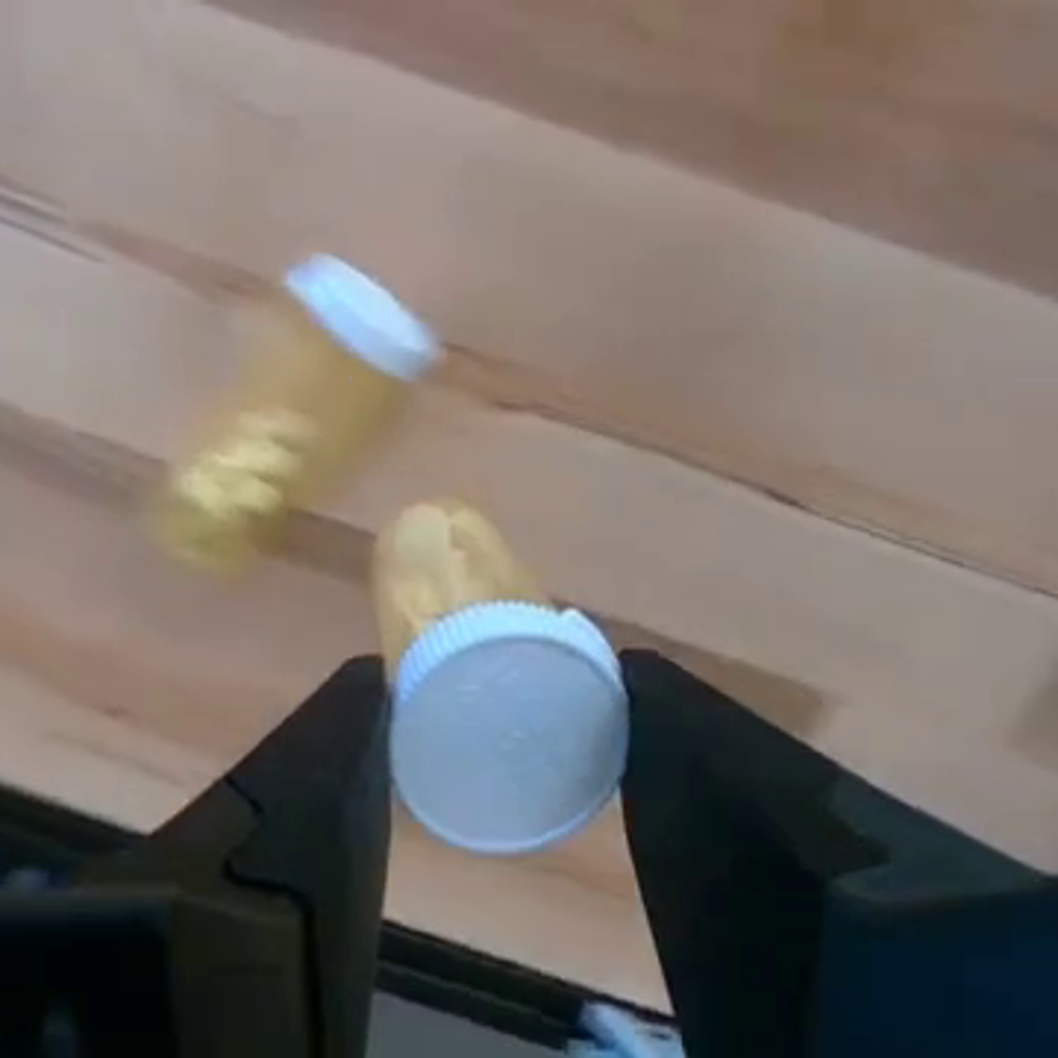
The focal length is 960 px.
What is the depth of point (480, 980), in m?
0.24
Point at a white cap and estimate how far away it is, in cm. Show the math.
Position in the image: (506, 674)
Edges: (509, 603), (509, 853)
Apparent size = 853 - 603 = 250 px
Actual size ≈ 2.8 cm
Distance = focal length * actual size / apparent size = 960 * 2.8 / 250 = 10.8 cm
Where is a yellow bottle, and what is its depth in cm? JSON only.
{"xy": [351, 339], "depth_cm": 17.0}
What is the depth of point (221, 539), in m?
0.20
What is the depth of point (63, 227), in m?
0.19
